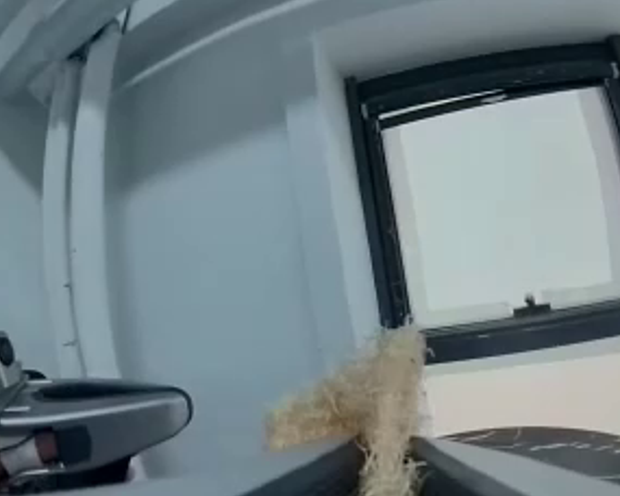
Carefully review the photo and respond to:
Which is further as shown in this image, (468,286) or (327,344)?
(468,286)

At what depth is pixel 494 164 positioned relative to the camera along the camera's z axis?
0.91 metres

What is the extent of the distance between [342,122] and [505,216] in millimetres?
579

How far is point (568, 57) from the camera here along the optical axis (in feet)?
2.52

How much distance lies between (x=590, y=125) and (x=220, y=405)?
1.42 m

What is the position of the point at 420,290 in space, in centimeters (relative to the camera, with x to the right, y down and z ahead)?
(35.3, 13.6, 100.4)

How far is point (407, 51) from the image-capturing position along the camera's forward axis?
2.891 feet

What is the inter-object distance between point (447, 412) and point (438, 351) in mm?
230

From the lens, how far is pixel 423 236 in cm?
100.5

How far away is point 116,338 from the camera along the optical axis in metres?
1.05

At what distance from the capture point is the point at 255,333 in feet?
2.72

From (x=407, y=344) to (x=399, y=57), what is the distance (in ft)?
3.42

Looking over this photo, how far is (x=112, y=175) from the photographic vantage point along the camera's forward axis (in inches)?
41.99

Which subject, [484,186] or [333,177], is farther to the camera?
[484,186]

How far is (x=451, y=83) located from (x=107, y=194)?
115.4 cm

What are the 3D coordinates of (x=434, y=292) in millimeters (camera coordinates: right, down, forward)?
(392, 143, 987)

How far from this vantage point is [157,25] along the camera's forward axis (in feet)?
3.08

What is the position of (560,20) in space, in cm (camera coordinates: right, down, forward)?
(67.5, -68.9, 67.1)

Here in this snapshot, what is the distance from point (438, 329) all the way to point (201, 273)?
0.71 m

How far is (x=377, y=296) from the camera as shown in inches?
37.35

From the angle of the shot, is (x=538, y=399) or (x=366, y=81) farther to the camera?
(x=366, y=81)
